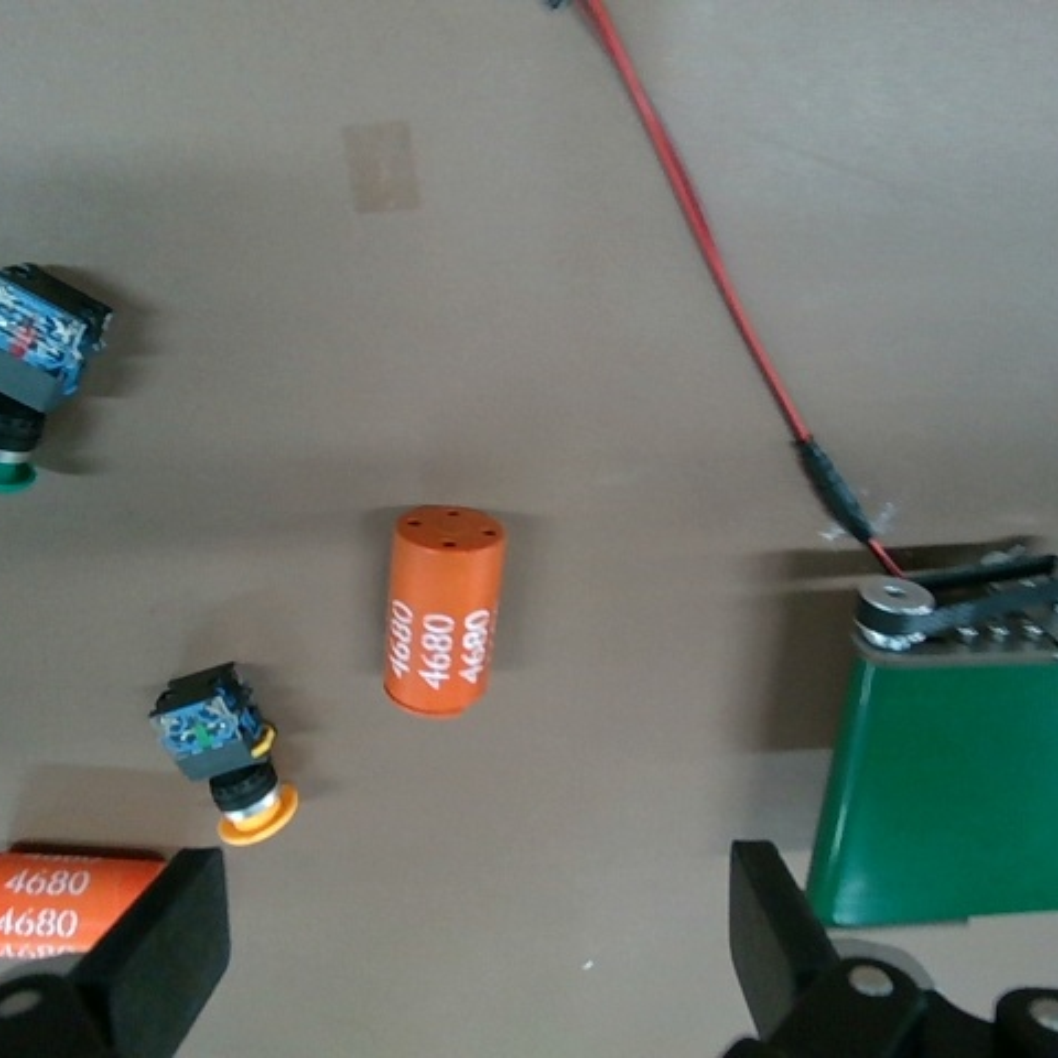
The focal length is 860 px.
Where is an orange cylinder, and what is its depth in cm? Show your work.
Location: (446, 567)
Edge pixels: (432, 714), (452, 508)
Size in pixels = √((452 - 432)² + (714 - 508)²) = 207 px
Physical size ≈ 8.7 cm
Depth = focal length × physical size / size in pixels = 860 × 8.7 / 207 = 36.1 cm
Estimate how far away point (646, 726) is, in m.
0.43
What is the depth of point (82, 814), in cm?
42.2
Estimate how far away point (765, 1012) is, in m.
0.13
